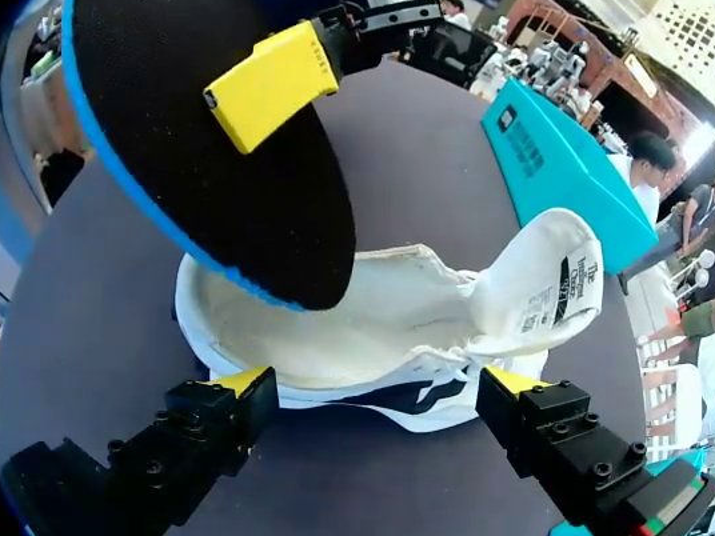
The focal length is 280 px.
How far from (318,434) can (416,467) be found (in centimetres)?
8.4

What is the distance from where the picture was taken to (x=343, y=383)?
0.392ft

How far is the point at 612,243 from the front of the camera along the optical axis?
0.33 metres

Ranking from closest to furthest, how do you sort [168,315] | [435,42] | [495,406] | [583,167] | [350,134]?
[495,406] → [168,315] → [583,167] → [350,134] → [435,42]

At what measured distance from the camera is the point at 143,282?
196 mm

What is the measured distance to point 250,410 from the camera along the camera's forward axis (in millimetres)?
80

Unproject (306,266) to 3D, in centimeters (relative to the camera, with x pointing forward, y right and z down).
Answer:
(8.2, -1.5, -0.1)

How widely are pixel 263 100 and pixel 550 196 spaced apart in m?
0.39

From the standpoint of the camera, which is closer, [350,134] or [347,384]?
[347,384]

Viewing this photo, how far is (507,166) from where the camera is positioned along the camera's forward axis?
42.6 centimetres

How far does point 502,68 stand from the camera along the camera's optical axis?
3.69 meters

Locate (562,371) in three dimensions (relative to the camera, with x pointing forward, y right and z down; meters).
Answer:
(0.259, 0.248, 0.128)

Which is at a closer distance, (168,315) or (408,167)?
(168,315)

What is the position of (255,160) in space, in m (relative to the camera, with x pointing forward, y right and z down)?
(0.065, -0.027, -0.027)

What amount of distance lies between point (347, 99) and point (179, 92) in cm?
46.8

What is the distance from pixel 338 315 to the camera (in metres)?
0.17

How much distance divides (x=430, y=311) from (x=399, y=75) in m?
0.66

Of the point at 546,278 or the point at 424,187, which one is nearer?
the point at 546,278

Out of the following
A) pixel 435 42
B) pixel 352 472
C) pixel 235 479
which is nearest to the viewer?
pixel 235 479

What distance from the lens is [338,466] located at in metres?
0.17

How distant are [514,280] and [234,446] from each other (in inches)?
5.77

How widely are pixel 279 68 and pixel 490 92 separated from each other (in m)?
4.62

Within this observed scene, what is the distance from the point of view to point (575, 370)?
0.27 m
